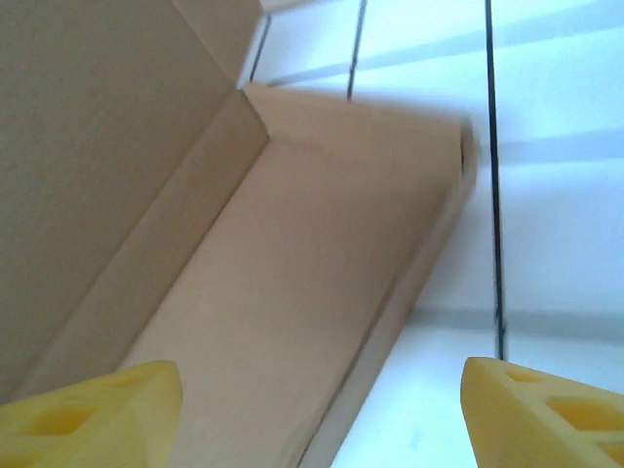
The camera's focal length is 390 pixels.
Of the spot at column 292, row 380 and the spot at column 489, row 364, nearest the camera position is the spot at column 489, row 364.
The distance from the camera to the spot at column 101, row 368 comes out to 257 mm.
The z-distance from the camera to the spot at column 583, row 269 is 183 mm.
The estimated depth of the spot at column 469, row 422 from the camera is 89 mm.
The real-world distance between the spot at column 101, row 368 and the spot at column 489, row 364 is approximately 258 mm.
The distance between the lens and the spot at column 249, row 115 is 282 mm.
